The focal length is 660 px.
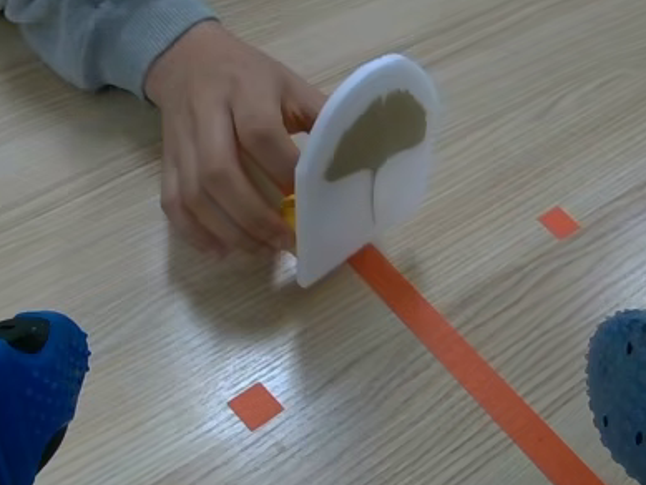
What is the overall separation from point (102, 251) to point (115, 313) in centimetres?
4.3

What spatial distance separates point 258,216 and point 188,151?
5.3cm

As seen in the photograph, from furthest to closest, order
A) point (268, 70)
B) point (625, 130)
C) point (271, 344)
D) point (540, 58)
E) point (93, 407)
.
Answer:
1. point (540, 58)
2. point (625, 130)
3. point (268, 70)
4. point (271, 344)
5. point (93, 407)

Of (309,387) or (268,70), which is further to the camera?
(268,70)

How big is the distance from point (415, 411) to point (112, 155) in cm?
24.3

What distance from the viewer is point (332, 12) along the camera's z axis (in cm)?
52.2

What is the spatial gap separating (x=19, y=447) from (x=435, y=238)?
1.044ft

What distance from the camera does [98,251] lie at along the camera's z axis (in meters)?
0.360

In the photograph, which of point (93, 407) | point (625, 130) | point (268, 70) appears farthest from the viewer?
point (625, 130)

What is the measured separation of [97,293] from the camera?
34.3cm

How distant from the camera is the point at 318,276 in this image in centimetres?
34.2

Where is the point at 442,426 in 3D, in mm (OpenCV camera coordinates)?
(57, 89, 310)

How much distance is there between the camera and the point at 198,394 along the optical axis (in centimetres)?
31.0

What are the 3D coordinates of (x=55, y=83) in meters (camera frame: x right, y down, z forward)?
(-0.183, -0.108, 0.449)

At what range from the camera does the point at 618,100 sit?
480 mm

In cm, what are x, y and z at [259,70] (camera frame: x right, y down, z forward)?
(-3.4, -9.0, 35.4)

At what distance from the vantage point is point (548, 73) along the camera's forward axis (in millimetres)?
494

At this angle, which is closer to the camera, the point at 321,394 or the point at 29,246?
the point at 321,394

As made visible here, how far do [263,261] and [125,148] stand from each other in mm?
125

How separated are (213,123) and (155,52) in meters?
0.087

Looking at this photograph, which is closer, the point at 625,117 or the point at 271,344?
the point at 271,344

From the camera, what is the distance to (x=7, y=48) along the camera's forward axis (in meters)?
0.469

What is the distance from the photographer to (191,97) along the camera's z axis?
1.157 feet
